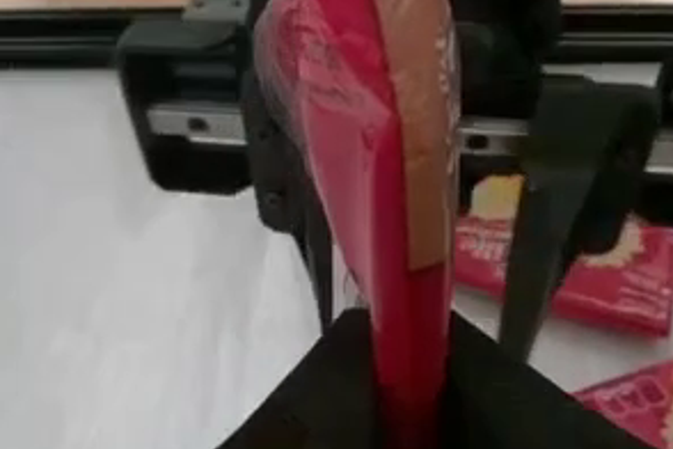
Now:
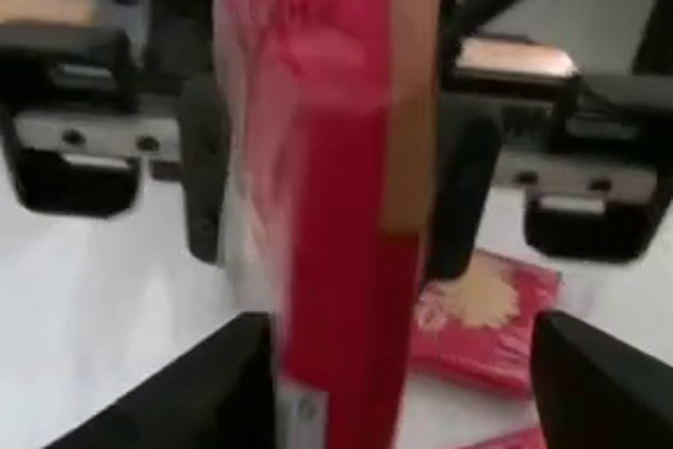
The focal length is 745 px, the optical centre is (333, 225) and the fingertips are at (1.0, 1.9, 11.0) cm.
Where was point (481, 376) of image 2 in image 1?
[606, 316]
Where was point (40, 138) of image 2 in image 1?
[169, 126]
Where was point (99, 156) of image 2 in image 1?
[222, 137]
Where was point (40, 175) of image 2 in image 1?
[168, 155]
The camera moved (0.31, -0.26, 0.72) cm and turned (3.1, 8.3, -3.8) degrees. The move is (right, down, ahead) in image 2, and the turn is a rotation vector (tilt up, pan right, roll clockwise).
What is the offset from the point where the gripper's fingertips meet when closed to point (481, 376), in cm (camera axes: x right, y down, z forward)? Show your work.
Match in image 1: (606, 316)
Lens distortion: small
With the camera's turn undone = (606, 316) rotated by (-3.1, -8.3, 3.8) degrees = (483, 367)
Parallax in y = 367 - 376 = -9 px, too small to triangulate
Estimated depth: about 35.4 cm
Right of the camera = (x - centre x) * depth / focal length = (481 - 333) * 35.4 / 745 = 7.0 cm
Down from the camera = (y - centre y) * depth / focal length = (376 - 225) * 35.4 / 745 = 7.2 cm
Offset = (right, down, depth) - fingertips = (7.0, 7.2, 35.4) - (1.0, 1.9, 11.0) = (6.0, 5.3, 24.4) cm
Is that point where the fingertips would close? no
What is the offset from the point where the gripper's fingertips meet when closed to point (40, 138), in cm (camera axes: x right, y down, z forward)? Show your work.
Match in image 1: (169, 126)
Lens distortion: too large to triangulate
Estimated depth: about 18.6 cm
Right of the camera = (x - centre x) * depth / focal length = (40 - 333) * 18.6 / 745 = -7.3 cm
Down from the camera = (y - centre y) * depth / focal length = (138 - 225) * 18.6 / 745 = -2.2 cm
Offset = (right, down, depth) - fingertips = (-7.3, -2.2, 18.6) - (1.0, 1.9, 11.0) = (-8.3, -4.1, 7.6) cm
Is that point where the fingertips would close? no
